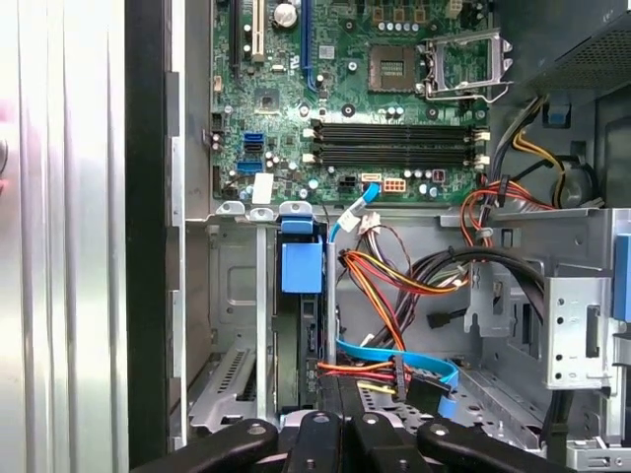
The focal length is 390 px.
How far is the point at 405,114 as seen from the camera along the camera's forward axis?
0.35 metres

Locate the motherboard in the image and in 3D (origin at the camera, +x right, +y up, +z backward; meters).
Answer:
[296, 100], at (-0.017, 0.126, -0.347)

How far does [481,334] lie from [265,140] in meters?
0.25

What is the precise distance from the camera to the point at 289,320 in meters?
0.21

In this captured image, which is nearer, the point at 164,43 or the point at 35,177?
the point at 164,43

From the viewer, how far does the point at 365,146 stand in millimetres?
346

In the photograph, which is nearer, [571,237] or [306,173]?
[571,237]

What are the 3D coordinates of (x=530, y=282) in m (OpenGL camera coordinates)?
(0.148, -0.028, -0.265)

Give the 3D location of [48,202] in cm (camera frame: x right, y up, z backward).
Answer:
(-24.8, 3.7, -35.9)

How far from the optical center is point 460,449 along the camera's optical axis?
97mm

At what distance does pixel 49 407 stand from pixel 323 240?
13.16 inches

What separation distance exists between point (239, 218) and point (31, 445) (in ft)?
1.09

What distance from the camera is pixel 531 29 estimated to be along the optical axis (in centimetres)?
29.7

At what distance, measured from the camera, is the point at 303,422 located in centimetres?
10.9

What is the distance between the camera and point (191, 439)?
0.20m

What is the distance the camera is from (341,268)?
1.181 feet

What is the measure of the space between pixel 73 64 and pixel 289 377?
34.7cm

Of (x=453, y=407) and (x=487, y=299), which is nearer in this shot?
(x=453, y=407)
